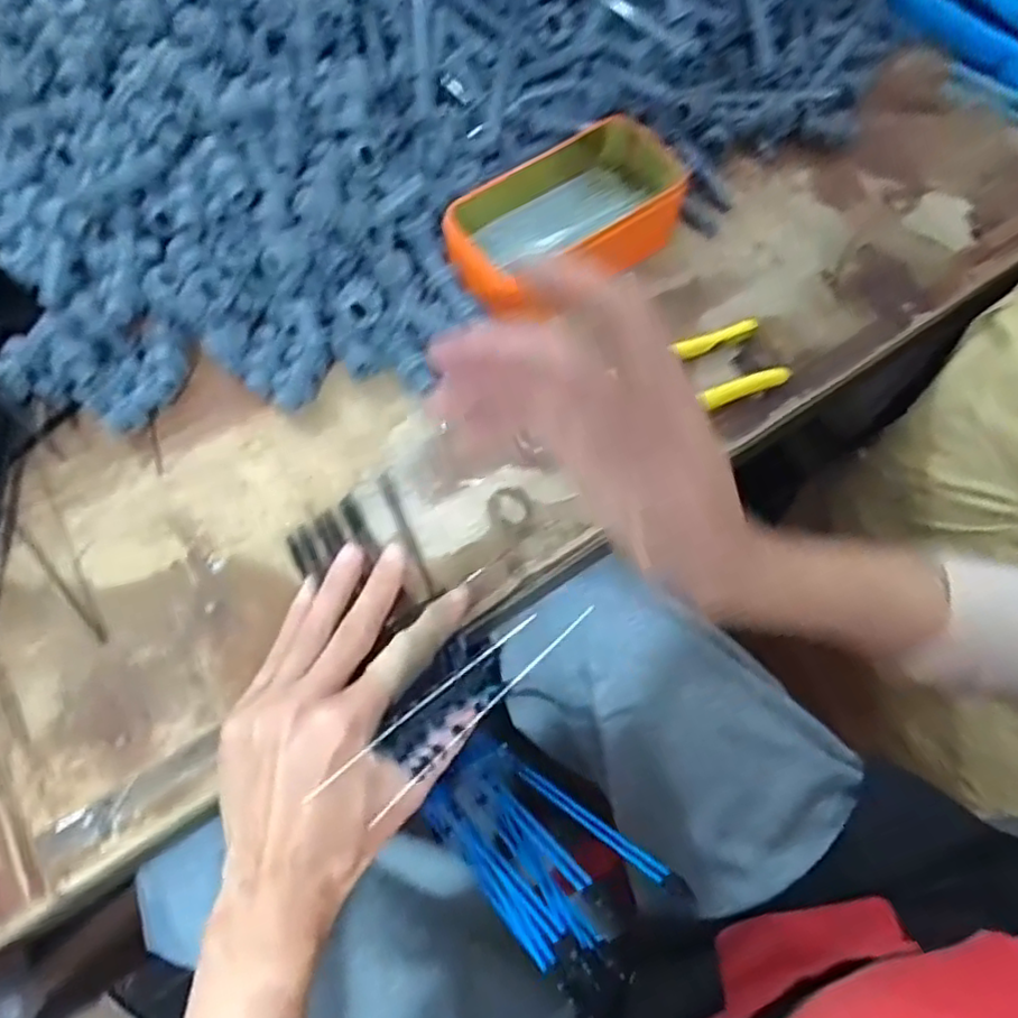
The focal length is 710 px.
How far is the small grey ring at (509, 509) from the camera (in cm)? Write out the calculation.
Endpoints: (486, 506), (532, 506)
Real size ≈ 2.6 cm
Apparent size = 532 - 486 = 46 px
Depth = focal length × real size / apparent size = 710 × 2.6 / 46 = 40.1 cm
